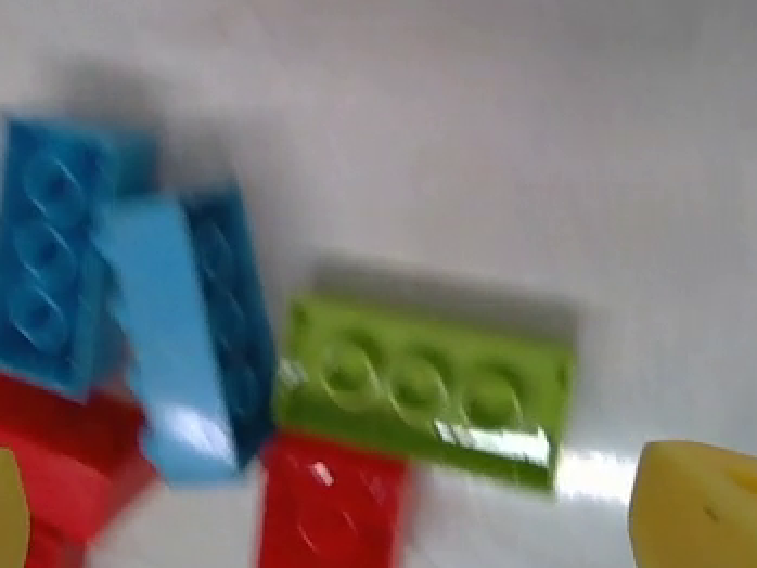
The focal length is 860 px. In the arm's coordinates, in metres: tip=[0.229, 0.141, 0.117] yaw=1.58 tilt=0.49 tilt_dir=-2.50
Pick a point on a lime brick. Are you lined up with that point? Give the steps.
Lime brick: pixel (428, 386)
Going straight down, the gripper lands at: (463, 292)
Offset right in the image ≈ -0.006 m
Offset up in the image ≈ -0.020 m
Image right, in the arm's axes = (cos(yaw), sin(yaw)) = (cos(1.58), sin(1.58)) = (-0.009, 1.000)
Image up, in the arm's axes = (-sin(yaw), cos(yaw)) = (-1.000, -0.009)
Move = offset right × image right + offset up × image up = -0.006 × (-0.009, 1.000) + (-0.020) × (-1.000, -0.009) = (0.020, -0.006) m
New position = tip + move = (0.229, 0.141) + (0.020, -0.006) = (0.249, 0.135) m
Distance to move = √(0.020² + (-0.006)²) = 0.021 m
Lined up (within 0.02 m)? 0.021 ≥ 0.02, so no
